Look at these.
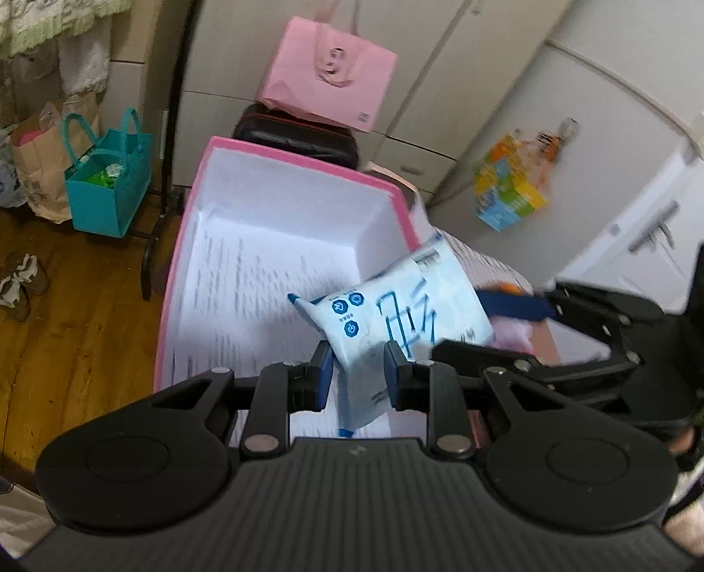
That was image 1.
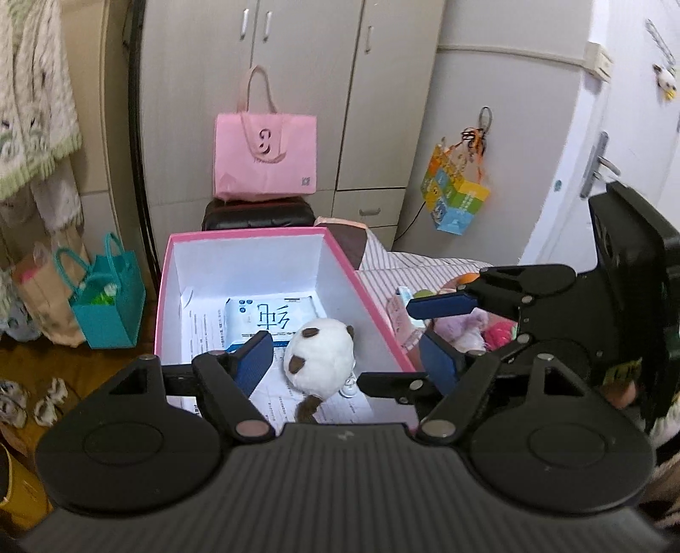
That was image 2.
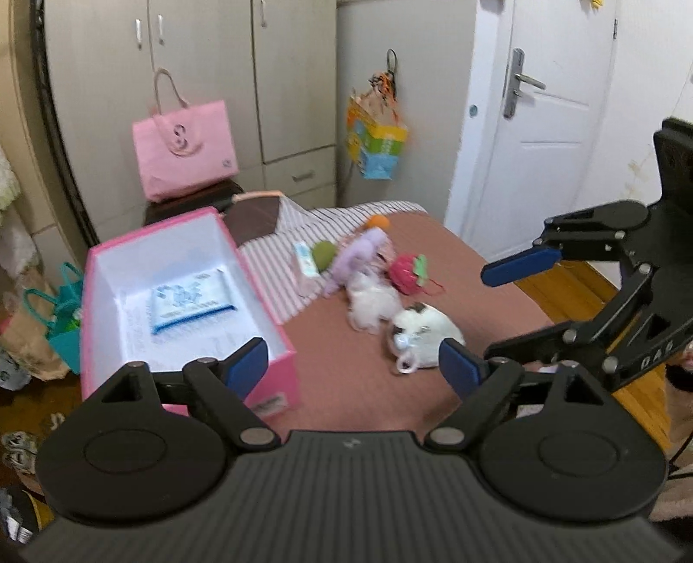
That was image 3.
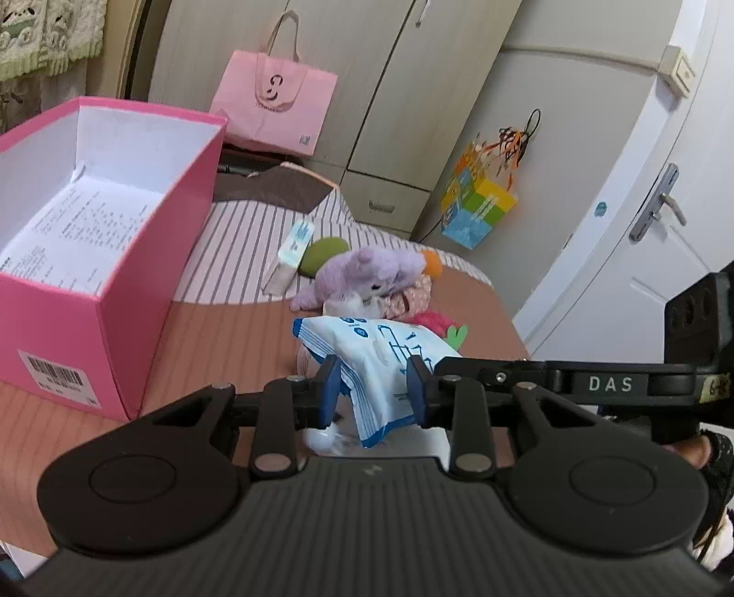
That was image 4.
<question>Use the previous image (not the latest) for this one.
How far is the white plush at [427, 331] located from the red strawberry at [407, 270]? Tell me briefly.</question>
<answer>Best guess: 0.133 meters.</answer>
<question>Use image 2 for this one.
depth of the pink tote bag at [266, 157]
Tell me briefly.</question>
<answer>0.900 meters.</answer>
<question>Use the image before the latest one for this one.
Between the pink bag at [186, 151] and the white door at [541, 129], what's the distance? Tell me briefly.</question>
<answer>About 1.176 meters.</answer>
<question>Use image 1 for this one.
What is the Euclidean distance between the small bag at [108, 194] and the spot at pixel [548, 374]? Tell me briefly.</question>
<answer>Around 0.903 meters, point to point.</answer>
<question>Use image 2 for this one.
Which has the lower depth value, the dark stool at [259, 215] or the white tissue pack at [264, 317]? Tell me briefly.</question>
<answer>The nearer one is the white tissue pack.</answer>
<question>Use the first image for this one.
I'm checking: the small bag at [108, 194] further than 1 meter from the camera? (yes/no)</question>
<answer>No.</answer>
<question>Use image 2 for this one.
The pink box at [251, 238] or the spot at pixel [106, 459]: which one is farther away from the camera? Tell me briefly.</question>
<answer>The pink box at [251, 238], by depth.</answer>
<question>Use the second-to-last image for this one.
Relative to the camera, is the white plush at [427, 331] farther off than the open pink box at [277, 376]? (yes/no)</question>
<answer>Yes.</answer>
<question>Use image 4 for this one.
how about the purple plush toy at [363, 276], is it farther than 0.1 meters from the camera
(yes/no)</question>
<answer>Yes.</answer>
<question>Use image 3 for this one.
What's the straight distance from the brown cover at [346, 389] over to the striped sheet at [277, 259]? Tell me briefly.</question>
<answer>That's roughly 0.259 meters.</answer>
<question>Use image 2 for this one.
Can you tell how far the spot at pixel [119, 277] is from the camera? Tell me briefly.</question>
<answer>That's 0.799 meters.</answer>
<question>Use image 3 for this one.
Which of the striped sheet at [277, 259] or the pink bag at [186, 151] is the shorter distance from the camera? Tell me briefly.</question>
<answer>the striped sheet</answer>
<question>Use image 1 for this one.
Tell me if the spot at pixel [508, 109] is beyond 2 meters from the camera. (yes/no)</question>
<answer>No.</answer>
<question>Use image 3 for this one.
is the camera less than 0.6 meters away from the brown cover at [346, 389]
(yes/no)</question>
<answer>Yes.</answer>
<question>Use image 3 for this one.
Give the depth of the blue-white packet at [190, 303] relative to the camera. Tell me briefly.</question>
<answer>0.414 meters.</answer>
